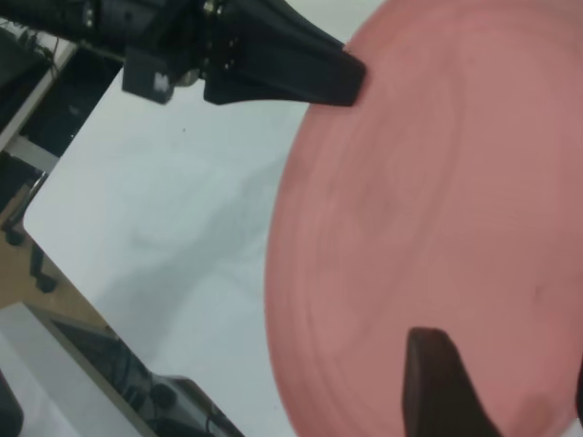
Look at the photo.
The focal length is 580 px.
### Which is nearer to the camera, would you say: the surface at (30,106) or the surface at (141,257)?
the surface at (141,257)

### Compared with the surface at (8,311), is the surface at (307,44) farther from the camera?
no

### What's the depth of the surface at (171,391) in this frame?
1.55 m

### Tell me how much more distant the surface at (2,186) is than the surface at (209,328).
1.05 m

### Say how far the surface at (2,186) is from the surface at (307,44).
1.55 m

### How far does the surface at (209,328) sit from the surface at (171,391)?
1.09 m

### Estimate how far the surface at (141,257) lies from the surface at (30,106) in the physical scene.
0.86 m

